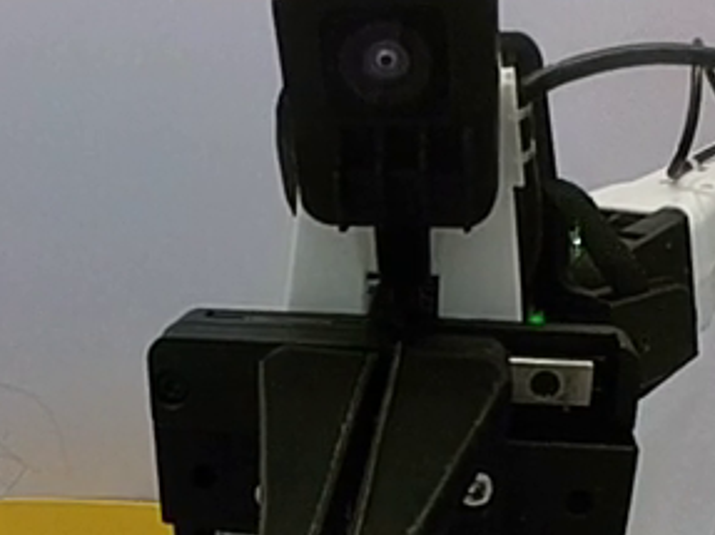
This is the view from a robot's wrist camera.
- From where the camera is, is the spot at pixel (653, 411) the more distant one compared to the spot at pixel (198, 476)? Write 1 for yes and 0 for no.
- 1
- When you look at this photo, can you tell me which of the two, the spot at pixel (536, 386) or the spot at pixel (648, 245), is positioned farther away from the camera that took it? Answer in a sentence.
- The spot at pixel (648, 245) is further.
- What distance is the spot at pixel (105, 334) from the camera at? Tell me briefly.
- Close to 72.3 centimeters.
